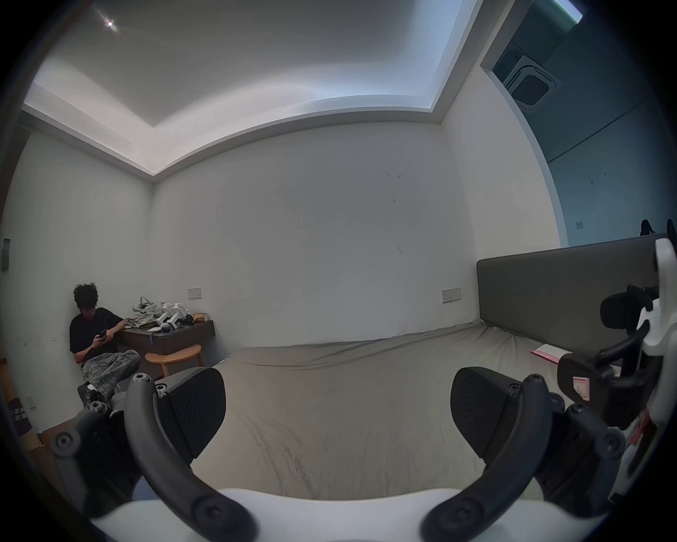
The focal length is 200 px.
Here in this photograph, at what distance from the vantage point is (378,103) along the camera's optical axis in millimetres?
1368

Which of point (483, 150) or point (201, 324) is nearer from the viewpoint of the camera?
point (483, 150)

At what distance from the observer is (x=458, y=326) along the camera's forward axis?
1348 mm

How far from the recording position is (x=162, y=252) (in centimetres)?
155.3

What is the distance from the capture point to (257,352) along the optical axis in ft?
4.45

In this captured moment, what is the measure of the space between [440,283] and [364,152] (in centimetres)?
122.9

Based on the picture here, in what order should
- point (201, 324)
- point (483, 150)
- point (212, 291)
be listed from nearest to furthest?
point (483, 150) → point (201, 324) → point (212, 291)

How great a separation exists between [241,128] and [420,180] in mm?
1678

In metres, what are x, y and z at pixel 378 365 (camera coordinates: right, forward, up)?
(0.216, 1.006, -0.508)

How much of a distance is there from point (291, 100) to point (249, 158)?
680 mm

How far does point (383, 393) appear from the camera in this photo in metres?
0.73

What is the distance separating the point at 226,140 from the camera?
4.609 feet

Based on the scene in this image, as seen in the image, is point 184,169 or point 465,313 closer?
point 465,313

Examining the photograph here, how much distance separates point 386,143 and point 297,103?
91.0 cm

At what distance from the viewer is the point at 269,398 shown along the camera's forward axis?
74.6 cm

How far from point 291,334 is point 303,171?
1301 millimetres

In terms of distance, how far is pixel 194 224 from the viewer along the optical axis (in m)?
1.54

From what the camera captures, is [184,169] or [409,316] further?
[184,169]

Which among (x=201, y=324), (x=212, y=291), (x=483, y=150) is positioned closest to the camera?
(x=483, y=150)

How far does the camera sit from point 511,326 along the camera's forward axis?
3.162ft

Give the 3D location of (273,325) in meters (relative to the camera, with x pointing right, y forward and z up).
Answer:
(-0.509, 1.470, -0.420)

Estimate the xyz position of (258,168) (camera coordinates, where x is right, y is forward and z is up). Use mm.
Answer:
(-704, 1518, 906)

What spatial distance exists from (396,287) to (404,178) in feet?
2.86
